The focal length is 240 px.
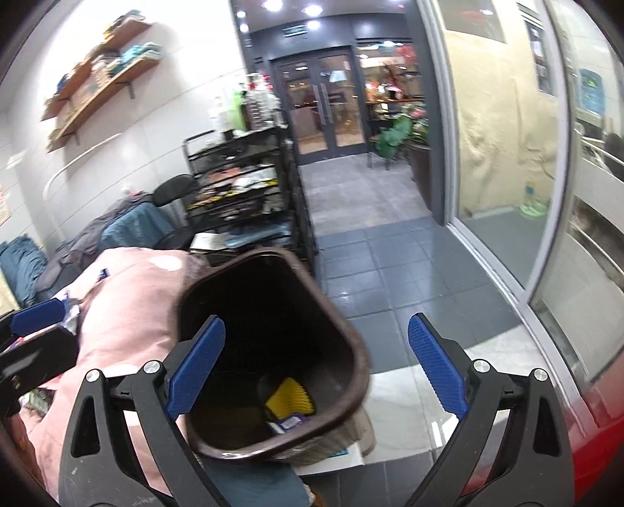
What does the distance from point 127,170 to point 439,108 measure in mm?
1967

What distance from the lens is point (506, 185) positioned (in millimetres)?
1239

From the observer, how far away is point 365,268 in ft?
4.313

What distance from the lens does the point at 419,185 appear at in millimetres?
1892

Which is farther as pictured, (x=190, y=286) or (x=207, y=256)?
(x=207, y=256)

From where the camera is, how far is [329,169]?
3557 mm

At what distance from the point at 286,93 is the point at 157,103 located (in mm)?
3239

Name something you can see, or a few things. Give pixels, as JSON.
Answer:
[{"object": "purple cup", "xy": [289, 423]}]

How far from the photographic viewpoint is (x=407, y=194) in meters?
2.254

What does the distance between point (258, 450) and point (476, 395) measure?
6.89 inches

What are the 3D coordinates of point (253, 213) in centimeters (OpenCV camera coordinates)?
(-18.8, -11.5, 70.2)

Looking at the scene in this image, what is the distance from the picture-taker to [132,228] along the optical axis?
946mm

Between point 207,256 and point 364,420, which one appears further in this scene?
point 207,256

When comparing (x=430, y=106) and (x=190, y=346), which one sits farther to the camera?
(x=430, y=106)

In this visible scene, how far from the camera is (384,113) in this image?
345.2cm

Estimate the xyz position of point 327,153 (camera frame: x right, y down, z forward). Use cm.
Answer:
(20.2, -179.2, 409.2)

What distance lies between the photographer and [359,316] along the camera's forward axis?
3.429 ft

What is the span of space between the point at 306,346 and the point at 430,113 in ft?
4.518
